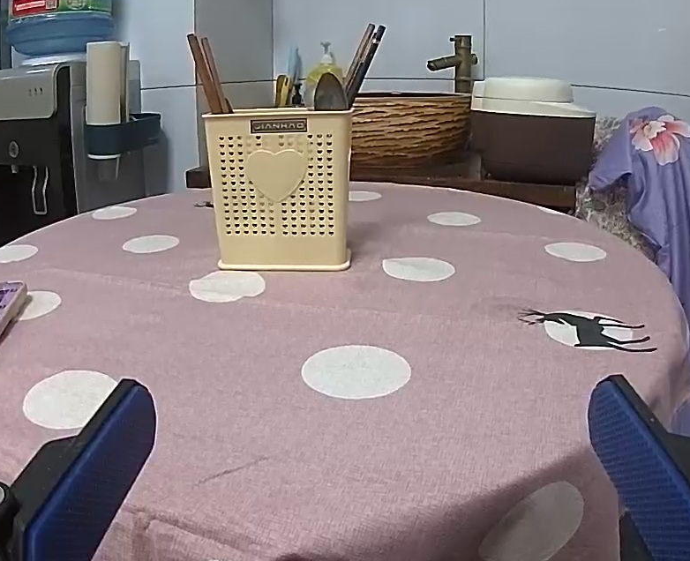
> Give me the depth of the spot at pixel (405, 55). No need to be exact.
134 cm
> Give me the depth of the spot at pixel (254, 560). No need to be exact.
22 cm
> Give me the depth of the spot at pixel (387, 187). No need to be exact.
90 cm
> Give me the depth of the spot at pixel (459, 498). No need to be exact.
24 cm
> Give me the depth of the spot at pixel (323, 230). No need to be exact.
52 cm
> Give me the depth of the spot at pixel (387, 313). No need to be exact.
44 cm
